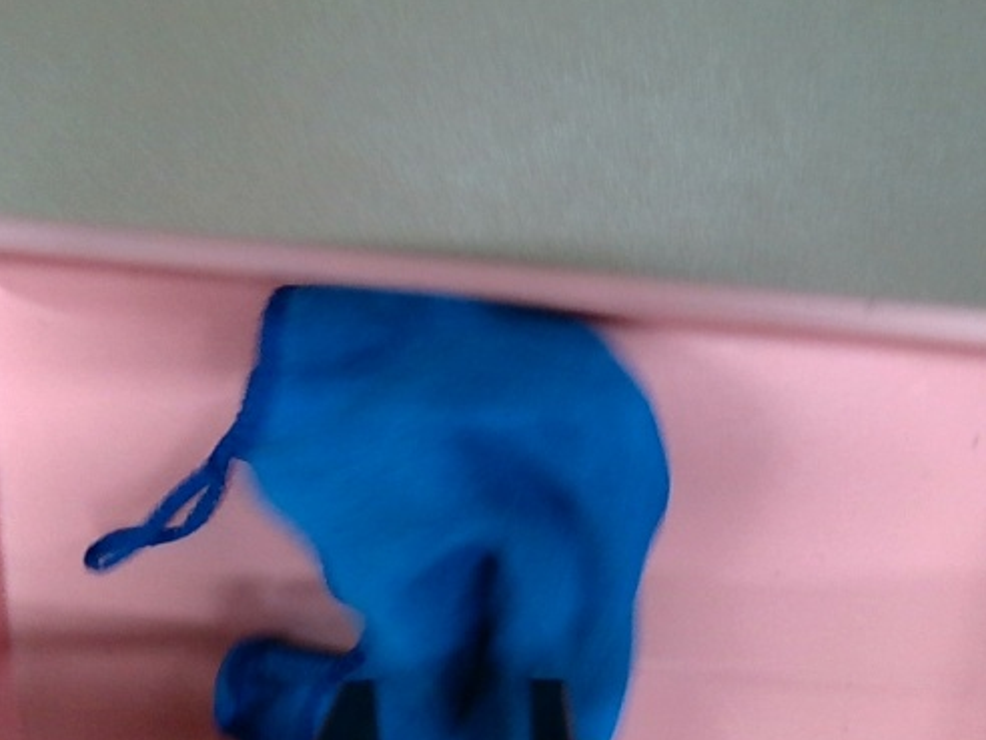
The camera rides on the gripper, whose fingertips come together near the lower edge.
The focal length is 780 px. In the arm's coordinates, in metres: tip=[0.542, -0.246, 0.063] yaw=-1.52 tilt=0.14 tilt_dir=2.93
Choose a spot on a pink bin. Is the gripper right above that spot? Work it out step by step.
Pink bin: pixel (890, 602)
Where the gripper would land: (450, 722)
Error right in the picture ≈ 0.125 m
Error up in the picture ≈ -0.007 m, ignoring height (the point only appears above the landing spot because of the viewpoint)
Picture right, in the arm's axes = (cos(yaw), sin(yaw)) = (cos(-1.52), sin(-1.52)) = (0.051, -0.999)
Picture up, in the arm's axes = (-sin(yaw), cos(yaw)) = (0.999, 0.051)
Move = error right · picture right + error up · picture up = 0.125 · (0.051, -0.999) + (-0.007) · (0.999, 0.051) = (-0.001, -0.125) m
Goal = tip + move = (0.542, -0.246) + (-0.001, -0.125) = (0.541, -0.371) m
Length of the move = √((-0.001)² + (-0.125)²) = 0.125 m
Lined up (within 0.02 m)? 0.125 ≥ 0.02, so no
